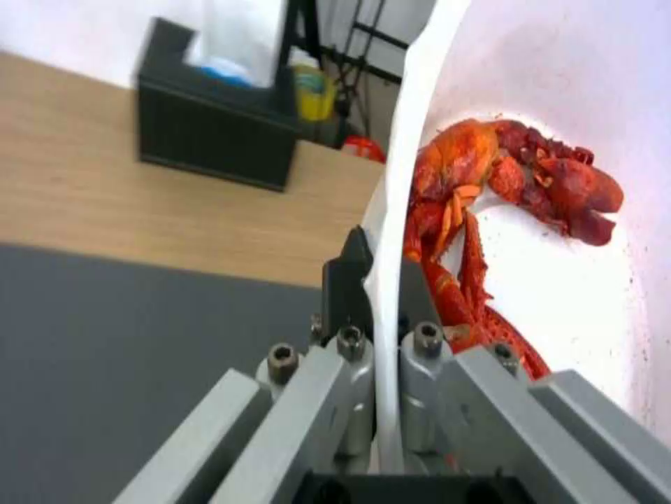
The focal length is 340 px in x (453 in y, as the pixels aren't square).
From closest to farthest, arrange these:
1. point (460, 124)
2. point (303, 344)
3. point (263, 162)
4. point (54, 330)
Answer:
point (460, 124)
point (54, 330)
point (303, 344)
point (263, 162)

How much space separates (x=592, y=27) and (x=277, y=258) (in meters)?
0.359

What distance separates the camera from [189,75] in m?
0.429

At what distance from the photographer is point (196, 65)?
44.5 cm

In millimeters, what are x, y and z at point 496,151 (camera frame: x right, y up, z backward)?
(99, 46, -207)

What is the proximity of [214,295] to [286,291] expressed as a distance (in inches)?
3.45

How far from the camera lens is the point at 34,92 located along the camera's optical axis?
0.446 meters

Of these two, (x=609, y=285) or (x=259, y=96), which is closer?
(x=609, y=285)

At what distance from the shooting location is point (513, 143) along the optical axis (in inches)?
8.30

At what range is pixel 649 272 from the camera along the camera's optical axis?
212mm

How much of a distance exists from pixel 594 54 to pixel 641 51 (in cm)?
2.0

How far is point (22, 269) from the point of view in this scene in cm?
32.7

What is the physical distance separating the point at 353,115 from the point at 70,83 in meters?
1.895

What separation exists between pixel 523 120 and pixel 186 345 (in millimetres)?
331

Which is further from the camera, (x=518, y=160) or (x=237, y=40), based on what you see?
(x=237, y=40)

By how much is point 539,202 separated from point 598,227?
39 millimetres

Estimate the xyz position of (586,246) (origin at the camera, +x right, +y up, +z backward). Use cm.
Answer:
(16.7, 0.3, -22.2)

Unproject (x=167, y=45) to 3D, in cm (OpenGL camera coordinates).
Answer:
(-21.9, 20.3, -44.4)

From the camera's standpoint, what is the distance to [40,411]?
277 millimetres

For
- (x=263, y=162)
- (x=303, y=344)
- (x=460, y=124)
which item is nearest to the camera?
(x=460, y=124)

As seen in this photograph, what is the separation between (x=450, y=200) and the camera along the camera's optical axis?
19.5cm

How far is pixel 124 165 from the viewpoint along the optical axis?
0.439 meters

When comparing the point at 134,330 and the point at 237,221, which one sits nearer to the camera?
the point at 134,330
